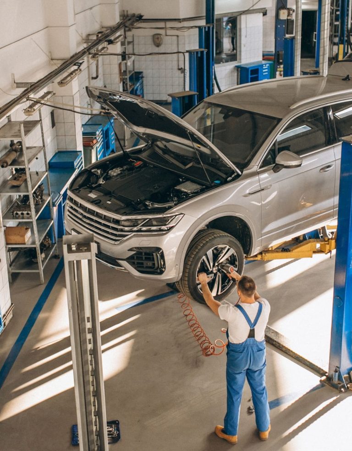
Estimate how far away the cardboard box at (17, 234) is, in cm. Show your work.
Opposite edges: (4, 234), (31, 234)
Actual size ≈ 27.8 cm
Size in pixels = 31 − 4 = 27 px
Focal length ≈ 580 px
Distance = focal length × actual size ÷ size in pixels = 580 × 27.8 ÷ 27 = 597.2 cm
